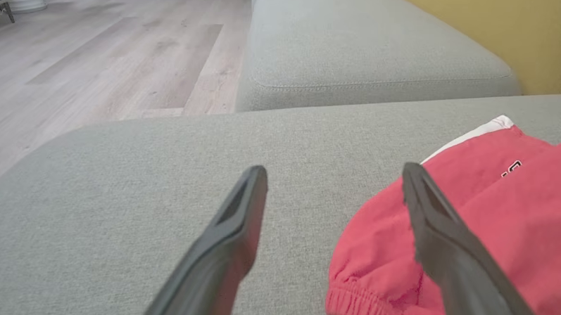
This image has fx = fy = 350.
Kindly provide the distance between the point at (280, 246) and the point at (72, 26). Measure in metres. Answer in JSON.
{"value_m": 2.723}

Which is closest to the camera between the point at (540, 174) and the point at (456, 150)? Answer in JSON.
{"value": "point at (540, 174)"}

From this vantage point, how far off is the point at (191, 303) (metres)? Answer in JSON.
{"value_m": 0.068}

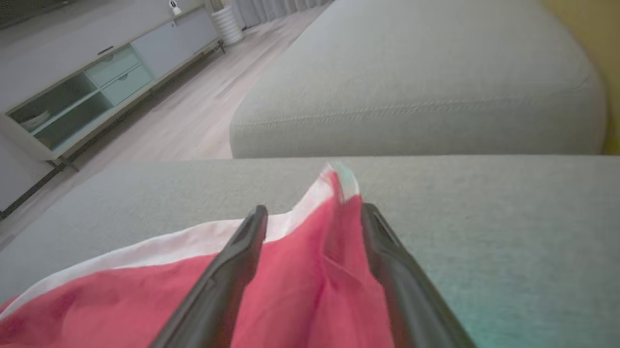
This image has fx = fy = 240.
Kindly provide the distance between the point at (94, 40) and the point at (306, 129). Measure in metres. Answer in JSON.
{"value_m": 2.551}

Which is closest to the camera between the point at (124, 27) and the point at (306, 129)? Answer in JSON.
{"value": "point at (306, 129)"}

From this vantage point, how far off is the point at (379, 129) (metres)? Answer in JSON.
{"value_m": 0.321}

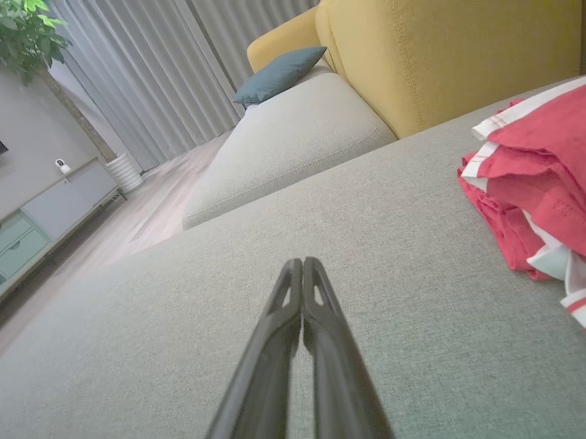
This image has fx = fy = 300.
Kindly provide the distance between the point at (82, 171) and the point at (198, 360). Measure in metres. Answer in JSON.
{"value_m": 3.165}

Which is closest to the camera between the point at (82, 171) and the point at (412, 48)? Answer in JSON.
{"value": "point at (412, 48)"}

From this vantage point, how far off is the point at (73, 53) (metres)? Answer in JSON.
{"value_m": 3.488}

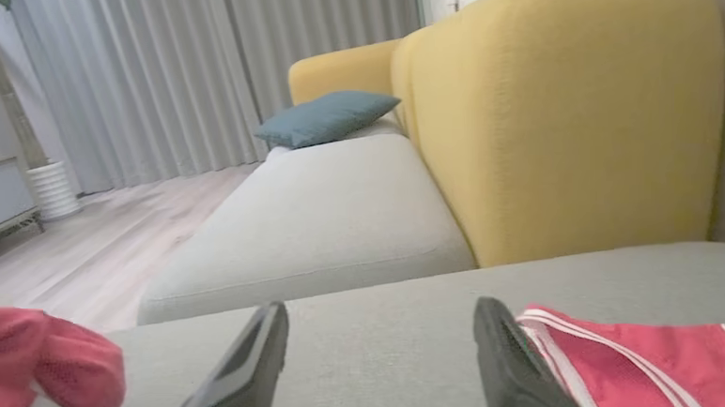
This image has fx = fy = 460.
Kindly provide the distance between the point at (137, 25) and the point at (583, 84). Measure in metres. Answer in JSON.
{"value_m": 3.902}

Which is closest to the camera between the point at (612, 392) and the point at (16, 88)? Answer in JSON.
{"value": "point at (612, 392)"}

From this vantage point, how far off is the point at (440, 184) (metres)? Answer in JSON.
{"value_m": 1.077}

